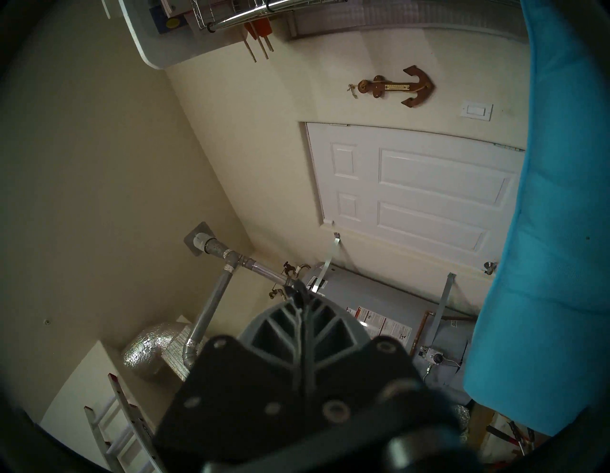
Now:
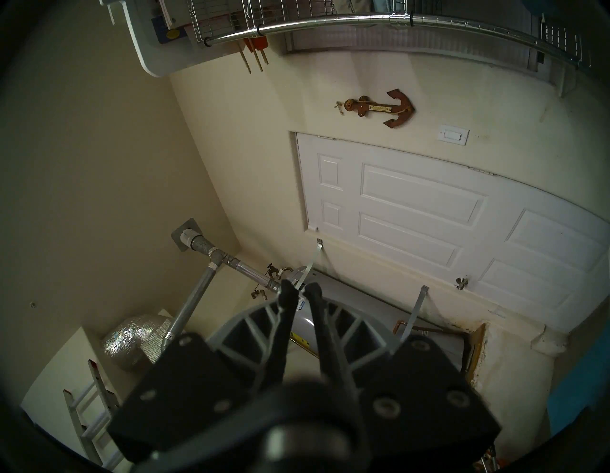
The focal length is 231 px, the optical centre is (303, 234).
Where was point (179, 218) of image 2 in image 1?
[189, 221]
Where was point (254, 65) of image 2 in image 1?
[259, 53]
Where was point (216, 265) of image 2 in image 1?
[232, 267]
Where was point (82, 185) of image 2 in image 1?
[89, 196]
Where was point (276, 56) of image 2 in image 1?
[280, 42]
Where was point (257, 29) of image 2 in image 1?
[267, 5]
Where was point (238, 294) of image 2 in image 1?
[254, 296]
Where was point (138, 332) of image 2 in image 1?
[158, 341]
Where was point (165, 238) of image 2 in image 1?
[177, 243]
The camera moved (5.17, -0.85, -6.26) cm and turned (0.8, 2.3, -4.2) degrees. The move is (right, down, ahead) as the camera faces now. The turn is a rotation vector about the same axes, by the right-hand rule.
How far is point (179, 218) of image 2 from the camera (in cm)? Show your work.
Same point in image 1: (189, 221)
Lens distortion: small
Corrected for the turn = (189, 221) rotated by (-0.8, -2.3, 4.2) degrees = (179, 215)
Parallax in y = 215 - 218 = -3 px, too small to triangulate
Depth ≈ 217.2 cm
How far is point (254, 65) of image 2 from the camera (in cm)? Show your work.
Same point in image 1: (259, 53)
Lens distortion: too large to triangulate
Depth ≈ 115.8 cm
